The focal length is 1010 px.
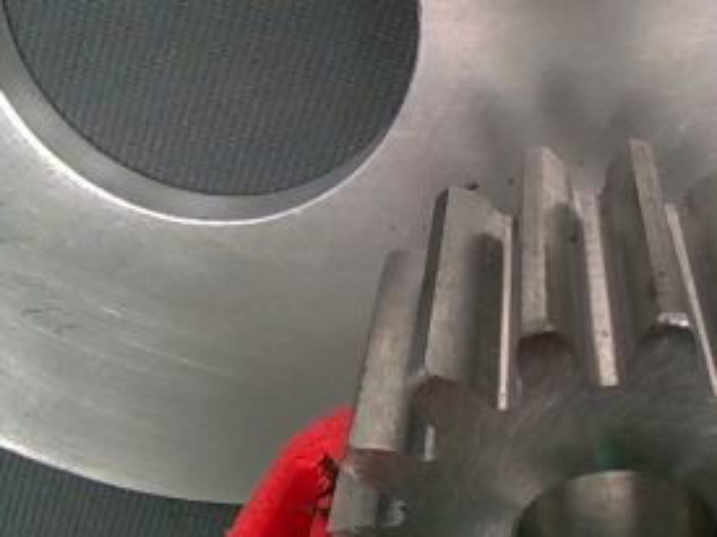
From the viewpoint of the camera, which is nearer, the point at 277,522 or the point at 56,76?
the point at 277,522

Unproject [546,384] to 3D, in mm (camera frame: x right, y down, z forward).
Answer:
(13, 8, 69)

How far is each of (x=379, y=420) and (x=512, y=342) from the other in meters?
0.011

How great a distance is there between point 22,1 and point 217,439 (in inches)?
2.28

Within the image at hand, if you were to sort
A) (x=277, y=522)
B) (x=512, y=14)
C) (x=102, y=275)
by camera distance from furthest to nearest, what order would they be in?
(x=102, y=275) → (x=512, y=14) → (x=277, y=522)

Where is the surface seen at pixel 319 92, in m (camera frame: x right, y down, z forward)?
(-0.004, -0.020, 0.116)

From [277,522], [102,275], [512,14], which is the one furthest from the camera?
[102,275]

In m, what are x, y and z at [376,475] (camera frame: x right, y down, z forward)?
(0.002, 0.015, 0.073)

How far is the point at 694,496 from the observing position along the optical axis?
0.243ft

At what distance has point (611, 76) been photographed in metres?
0.106

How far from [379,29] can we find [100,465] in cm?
6.8

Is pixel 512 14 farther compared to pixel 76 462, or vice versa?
pixel 76 462

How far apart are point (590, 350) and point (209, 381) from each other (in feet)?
0.231

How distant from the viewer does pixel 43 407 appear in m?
0.135

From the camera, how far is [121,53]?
118 millimetres

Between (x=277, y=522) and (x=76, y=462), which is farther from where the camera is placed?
(x=76, y=462)

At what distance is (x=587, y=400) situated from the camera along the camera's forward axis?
0.068 metres

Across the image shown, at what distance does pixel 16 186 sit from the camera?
120 millimetres

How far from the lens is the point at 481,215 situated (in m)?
0.094

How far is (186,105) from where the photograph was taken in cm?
11.9

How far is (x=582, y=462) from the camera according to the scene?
71 millimetres
